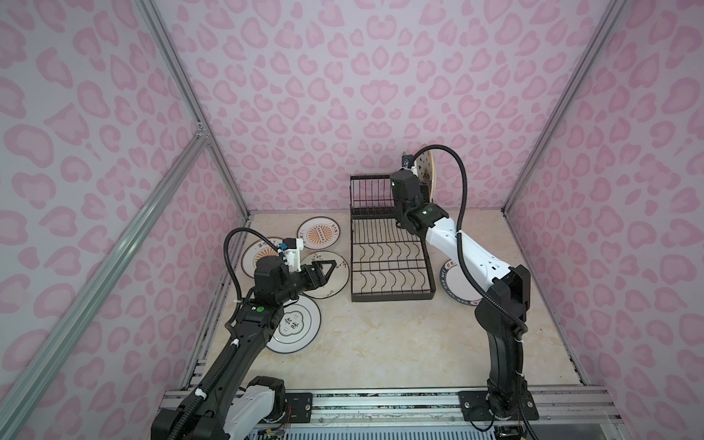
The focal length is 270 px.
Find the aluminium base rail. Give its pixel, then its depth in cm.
(434, 414), 73.8 cm
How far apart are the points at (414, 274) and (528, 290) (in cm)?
48.7
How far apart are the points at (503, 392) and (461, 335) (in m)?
0.247
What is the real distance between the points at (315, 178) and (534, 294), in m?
0.938
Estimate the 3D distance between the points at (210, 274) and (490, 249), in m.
1.081
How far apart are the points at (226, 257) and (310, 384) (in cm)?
45.6
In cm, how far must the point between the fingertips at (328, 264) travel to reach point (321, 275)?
9.1
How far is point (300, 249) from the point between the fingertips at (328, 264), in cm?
10.3
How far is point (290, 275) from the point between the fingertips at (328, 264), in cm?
12.9
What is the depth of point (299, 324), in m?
0.899
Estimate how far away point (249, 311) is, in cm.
58.0
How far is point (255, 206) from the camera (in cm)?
125.1
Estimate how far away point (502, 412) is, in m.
0.664
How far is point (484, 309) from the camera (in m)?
0.541
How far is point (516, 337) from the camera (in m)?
0.572
